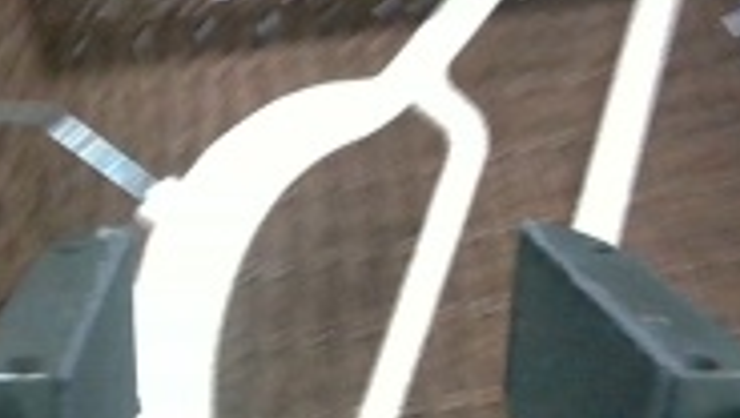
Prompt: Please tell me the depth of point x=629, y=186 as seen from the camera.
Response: 29.6 cm

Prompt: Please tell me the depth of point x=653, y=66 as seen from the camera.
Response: 32.2 cm

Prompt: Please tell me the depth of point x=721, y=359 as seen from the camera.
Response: 7.7 cm

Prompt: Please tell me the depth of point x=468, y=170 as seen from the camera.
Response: 29.4 cm

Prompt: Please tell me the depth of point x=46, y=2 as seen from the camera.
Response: 28.4 cm

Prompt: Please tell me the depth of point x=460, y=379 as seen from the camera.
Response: 25.4 cm

